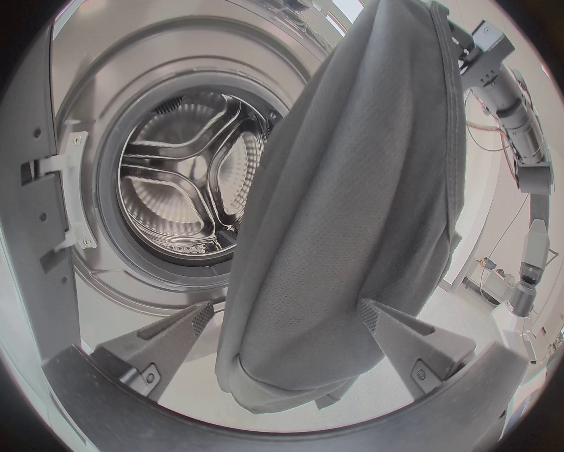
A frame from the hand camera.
Operator: Depth of point column 186, row 276 from the viewer (mm)?
Robot: 215
Operator: Distance from camera: which is greater, point column 275, row 111 or the steel drum at column 182, row 177?
Robot: steel drum at column 182, row 177
Operator: Please report how much more distance separates the camera from point column 170, row 186 than from point column 223, row 264. Use mm.
Robot: 75
Operator: How far is point column 217, row 145 from me, looking through this camera (mm)?
Robot: 395
Operator: At what distance from the camera does point column 168, row 228 appear (mm)?
Robot: 397
Operator: depth from camera for point column 197, row 191
Use mm.
Robot: 416
Operator: Measure the straight-line distance from point column 186, row 276 to the steel drum at column 182, row 177. Use mm.
Robot: 293
Operator: how far is point column 223, row 264 from point column 275, row 111 in real life
Use mm.
Robot: 282
